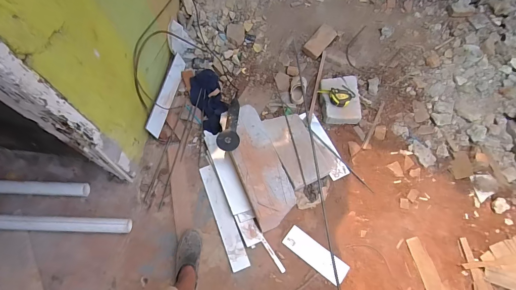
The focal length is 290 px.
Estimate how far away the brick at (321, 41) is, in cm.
168.5
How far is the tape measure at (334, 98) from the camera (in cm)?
149.7
